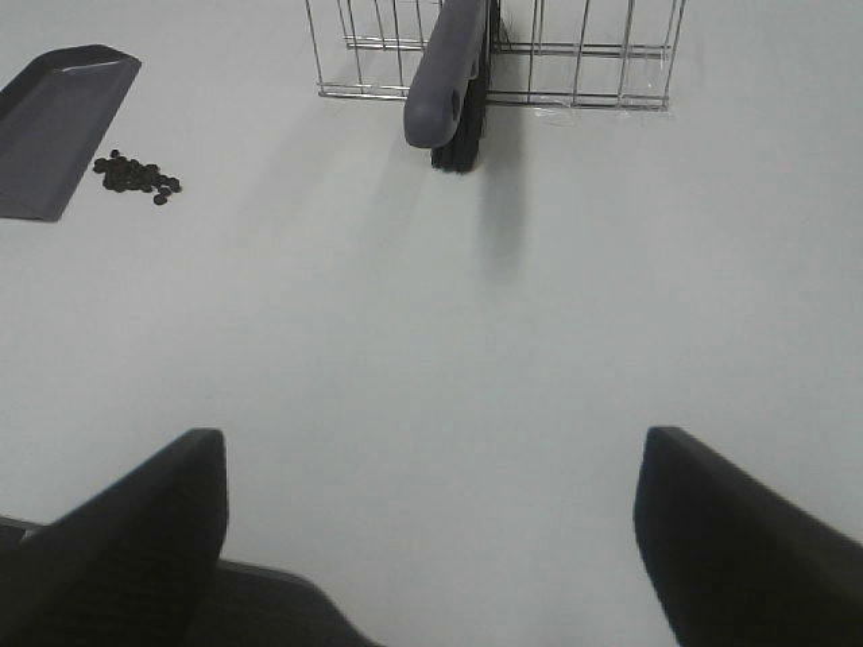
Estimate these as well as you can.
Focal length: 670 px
How do I reposition the tool tip sideways and up or down so it's aimed at the brush near (x=449, y=74) in cm? Roughly is fine. Answer: right by 2 cm; up by 6 cm
How far past the fingertips, in the pointing direction, is the brush near (x=449, y=74) in cm? Roughly is fine. Answer: 28 cm
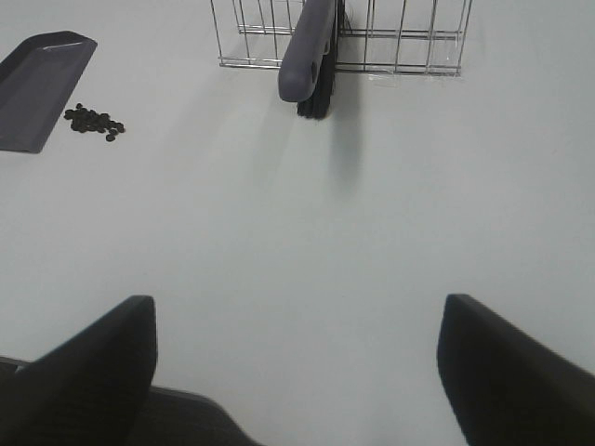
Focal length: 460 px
How do I reposition the tool tip sideways and up or down so it's aimed at the brush near (x=308, y=51) in cm? Roughly is fine. Answer: right by 1 cm; up by 6 cm
How far past the fingertips, in the pointing direction, is the brush near (x=308, y=51) in cm? Roughly is fine. Answer: 28 cm
